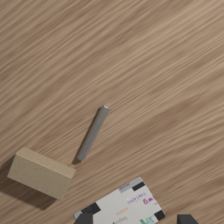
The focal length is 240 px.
Centering the claw on the driver bit means moving it 3.5cm left and 2.3cm up.
To be in line with the box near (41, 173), the fingertips should slide 8.5cm left.
Relative to the jaws, the side-to-side position of the card is 0.1cm left.
Projected onto the approach axis, the distance from the fingertips to the card comes to 10.5cm.
